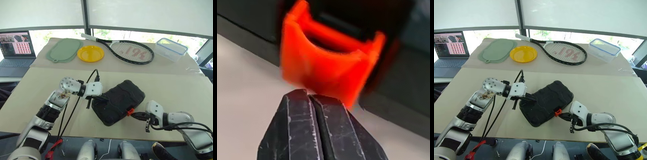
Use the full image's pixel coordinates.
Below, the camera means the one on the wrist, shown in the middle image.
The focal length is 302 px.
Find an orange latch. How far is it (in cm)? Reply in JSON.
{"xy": [331, 60], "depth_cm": 8.6}
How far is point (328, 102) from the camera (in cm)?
9.1
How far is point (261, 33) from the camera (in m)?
0.11
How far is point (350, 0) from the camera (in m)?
0.09
